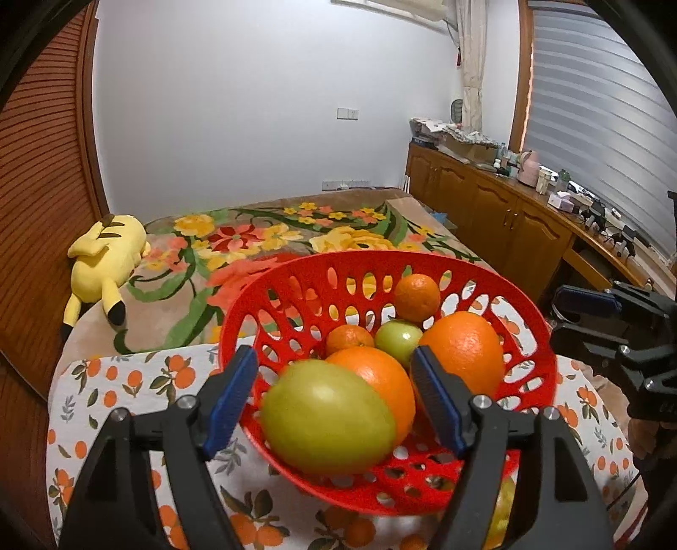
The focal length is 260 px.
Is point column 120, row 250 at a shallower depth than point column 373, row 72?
Yep
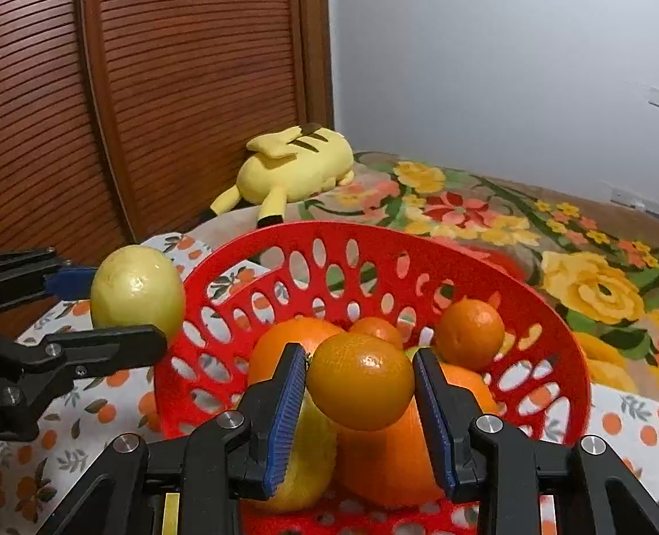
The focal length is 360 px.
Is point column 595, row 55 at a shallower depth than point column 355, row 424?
Nope
